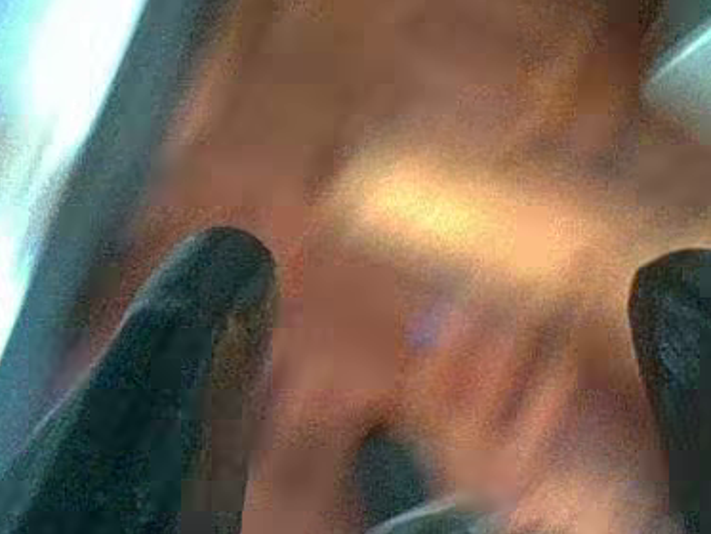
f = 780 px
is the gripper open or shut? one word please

open

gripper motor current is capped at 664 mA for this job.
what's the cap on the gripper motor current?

664 mA

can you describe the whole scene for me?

it's a very blurry close view of a reddish-brown surface with a bright yellowish glow across the middle. two dark, rounded gripper fingers reach in from the lower left and the right edge. there's a bright, pale area at the upper left and a small dark blurry shape near the bottom.

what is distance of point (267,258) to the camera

roughly 97mm

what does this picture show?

a blurry reddish-brown surface with a shiny patch of light, seen between two dark gripper fingers.

